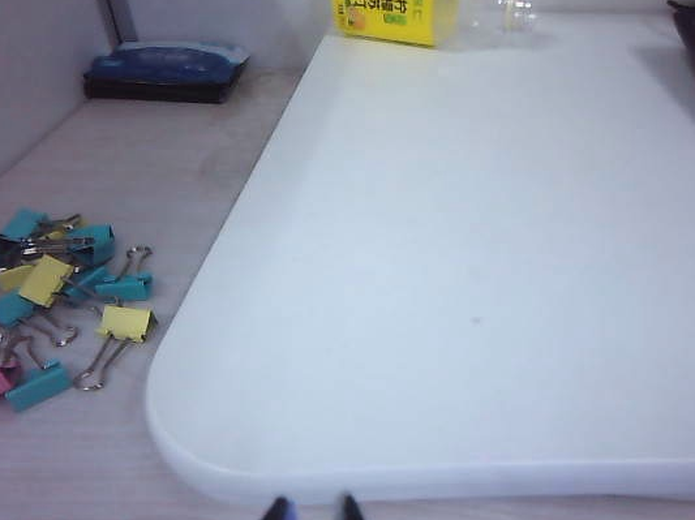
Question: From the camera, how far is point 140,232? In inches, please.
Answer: About 15.0 inches

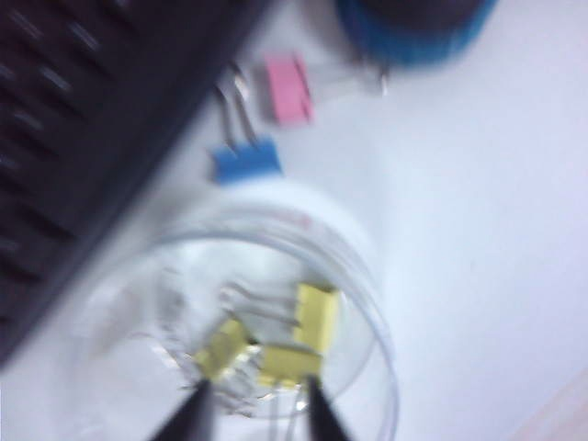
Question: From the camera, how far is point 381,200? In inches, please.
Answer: About 6.6 inches

